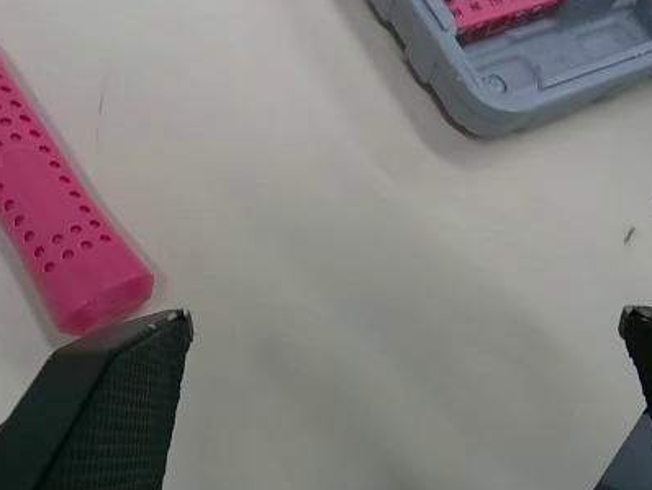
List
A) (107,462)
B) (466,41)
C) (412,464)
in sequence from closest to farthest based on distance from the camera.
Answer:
(107,462) < (412,464) < (466,41)

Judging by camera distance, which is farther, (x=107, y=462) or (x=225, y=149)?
(x=225, y=149)

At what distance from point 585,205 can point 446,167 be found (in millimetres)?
46

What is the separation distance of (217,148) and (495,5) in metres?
0.10

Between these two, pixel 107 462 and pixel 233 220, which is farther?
pixel 233 220

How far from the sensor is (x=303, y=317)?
0.17 metres

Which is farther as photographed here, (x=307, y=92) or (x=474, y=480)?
(x=307, y=92)

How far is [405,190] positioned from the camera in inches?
7.50

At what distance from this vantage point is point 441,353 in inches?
6.79

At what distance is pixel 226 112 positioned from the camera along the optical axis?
190mm

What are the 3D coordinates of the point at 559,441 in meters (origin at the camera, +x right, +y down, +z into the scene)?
(0.063, 0.053, 0.169)

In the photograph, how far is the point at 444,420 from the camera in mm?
165

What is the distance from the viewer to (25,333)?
15.1 centimetres

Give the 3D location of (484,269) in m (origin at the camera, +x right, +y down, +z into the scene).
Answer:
(0.045, 0.007, 0.185)

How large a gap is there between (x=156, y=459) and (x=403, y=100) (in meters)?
0.15

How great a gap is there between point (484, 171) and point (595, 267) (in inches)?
1.76

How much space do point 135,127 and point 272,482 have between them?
101mm

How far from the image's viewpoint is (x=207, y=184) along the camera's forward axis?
179 millimetres

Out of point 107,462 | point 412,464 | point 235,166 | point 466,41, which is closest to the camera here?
point 107,462

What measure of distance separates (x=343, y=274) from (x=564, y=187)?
7.9 centimetres

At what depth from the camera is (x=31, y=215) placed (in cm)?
14.9

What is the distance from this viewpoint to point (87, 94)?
0.18 m

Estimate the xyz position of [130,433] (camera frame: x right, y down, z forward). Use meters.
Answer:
(-0.023, 0.022, 0.077)
